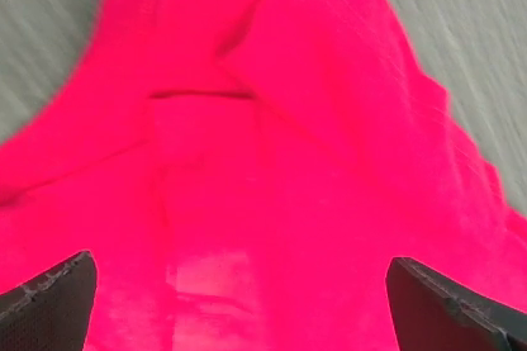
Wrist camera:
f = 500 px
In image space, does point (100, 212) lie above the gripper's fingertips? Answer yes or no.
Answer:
yes
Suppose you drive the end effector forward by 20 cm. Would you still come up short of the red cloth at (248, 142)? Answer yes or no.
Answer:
no
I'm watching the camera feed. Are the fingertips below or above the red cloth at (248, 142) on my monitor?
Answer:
below
